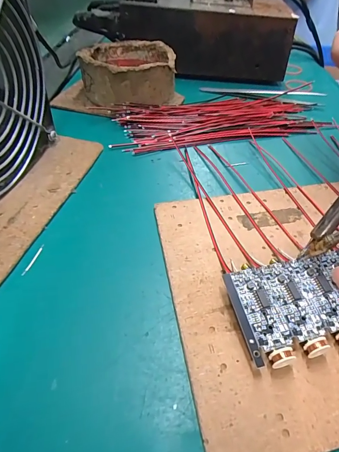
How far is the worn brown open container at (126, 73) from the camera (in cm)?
29.4
